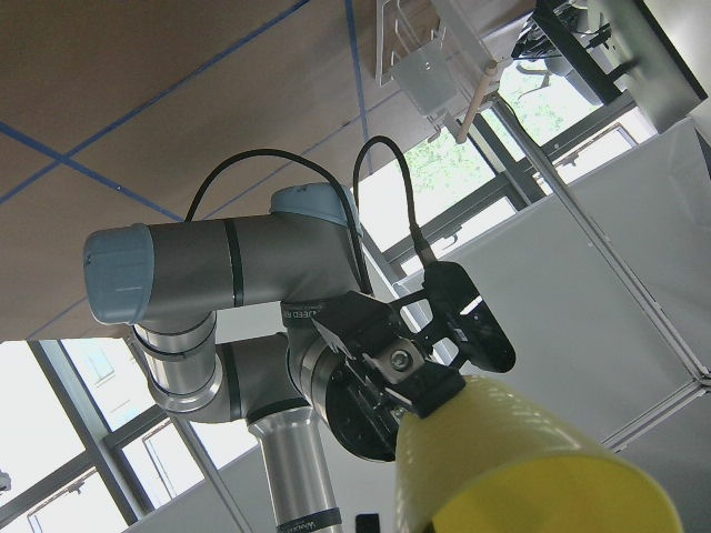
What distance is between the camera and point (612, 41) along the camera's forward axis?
1.073 meters

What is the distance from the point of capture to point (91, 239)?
38.2 centimetres

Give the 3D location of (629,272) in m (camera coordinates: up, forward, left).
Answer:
(-0.008, 1.301, -0.688)

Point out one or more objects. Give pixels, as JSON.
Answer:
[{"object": "cup", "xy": [523, 468]}]

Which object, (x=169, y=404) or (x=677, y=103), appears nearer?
(x=169, y=404)

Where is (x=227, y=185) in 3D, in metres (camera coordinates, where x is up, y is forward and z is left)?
(0.150, 0.929, 0.232)

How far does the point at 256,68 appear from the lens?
667 millimetres

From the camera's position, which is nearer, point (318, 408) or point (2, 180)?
point (318, 408)

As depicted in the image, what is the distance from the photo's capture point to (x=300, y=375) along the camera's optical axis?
0.437m

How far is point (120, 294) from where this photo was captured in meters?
0.383

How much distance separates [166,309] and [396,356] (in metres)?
0.226

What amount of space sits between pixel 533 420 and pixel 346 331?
12.0cm

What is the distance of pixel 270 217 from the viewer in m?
0.459

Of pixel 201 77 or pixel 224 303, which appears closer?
pixel 224 303

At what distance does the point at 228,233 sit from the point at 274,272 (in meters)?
0.050

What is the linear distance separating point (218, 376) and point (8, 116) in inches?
13.20

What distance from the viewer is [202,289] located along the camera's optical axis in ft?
1.368

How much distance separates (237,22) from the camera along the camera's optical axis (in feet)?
1.880
